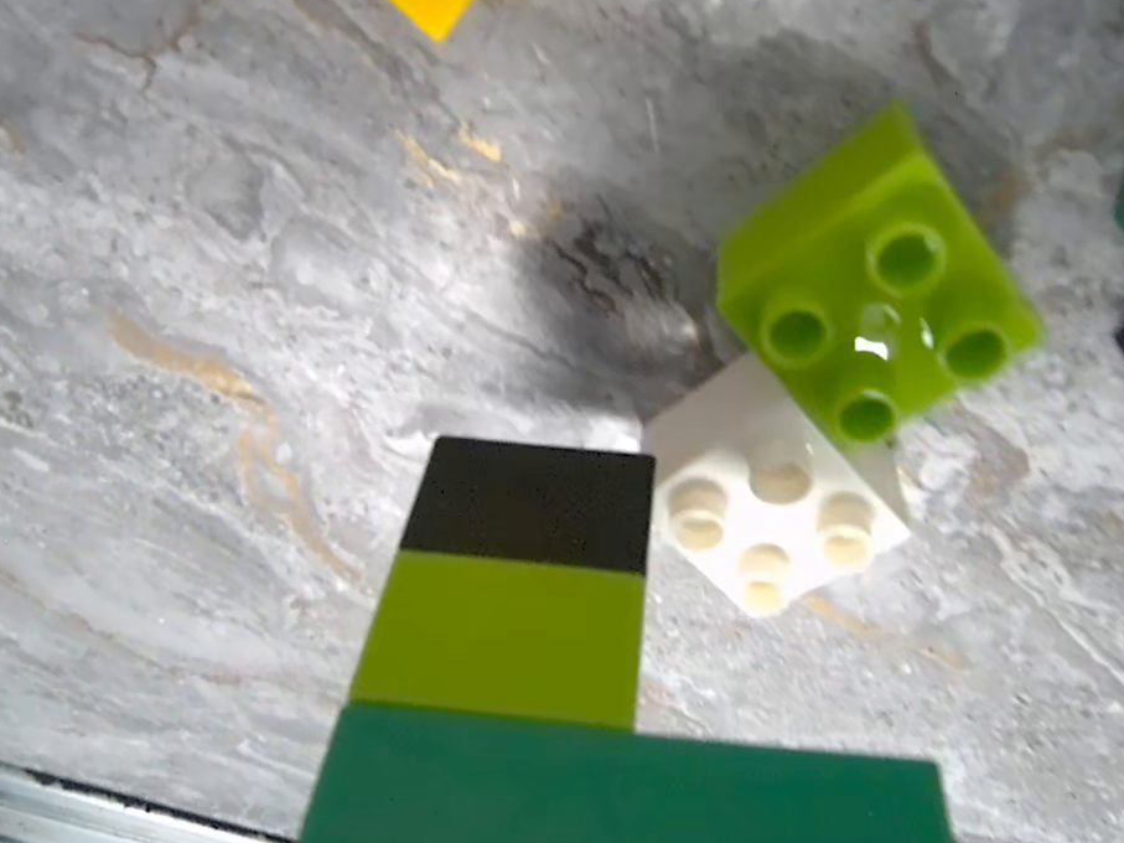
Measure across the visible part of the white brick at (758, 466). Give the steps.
Physical size ~ 3.7 cm
Opposite edges: (701, 385), (837, 578)
Size in pixels = sqrt((837 - 701)**2 + (578 - 385)**2) = 236 px
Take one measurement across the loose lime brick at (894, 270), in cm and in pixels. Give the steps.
Physical size ~ 3.1 cm
Opposite edges: (758, 357), (974, 220)
Size in pixels = sqrt((974 - 758)**2 + (357 - 220)**2) = 256 px
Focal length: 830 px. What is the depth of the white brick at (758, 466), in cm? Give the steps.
Depth = focal length * physical size / size in pixels = 830 * 3.7 / 236 = 13.0 cm
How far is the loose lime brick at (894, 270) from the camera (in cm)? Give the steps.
Depth = focal length * physical size / size in pixels = 830 * 3.1 / 256 = 10.1 cm
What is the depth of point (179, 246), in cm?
13.6
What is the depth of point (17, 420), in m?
0.16
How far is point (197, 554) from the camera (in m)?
0.18
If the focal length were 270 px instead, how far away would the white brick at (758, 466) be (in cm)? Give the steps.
Depth = focal length * physical size / size in pixels = 270 * 3.7 / 236 = 4.2 cm
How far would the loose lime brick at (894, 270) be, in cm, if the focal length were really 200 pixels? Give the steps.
Depth = focal length * physical size / size in pixels = 200 * 3.1 / 256 = 2.4 cm
